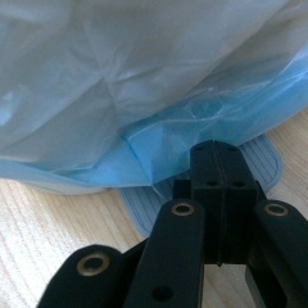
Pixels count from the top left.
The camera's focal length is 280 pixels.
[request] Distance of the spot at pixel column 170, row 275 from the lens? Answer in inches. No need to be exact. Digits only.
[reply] 2
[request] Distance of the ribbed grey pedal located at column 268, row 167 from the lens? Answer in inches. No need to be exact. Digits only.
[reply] 5
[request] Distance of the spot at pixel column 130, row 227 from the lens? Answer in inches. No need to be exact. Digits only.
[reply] 5
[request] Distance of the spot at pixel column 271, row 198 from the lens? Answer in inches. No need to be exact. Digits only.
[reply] 5
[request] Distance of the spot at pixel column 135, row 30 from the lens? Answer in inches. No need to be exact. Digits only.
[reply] 2
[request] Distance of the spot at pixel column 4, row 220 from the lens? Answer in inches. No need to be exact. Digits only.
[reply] 5
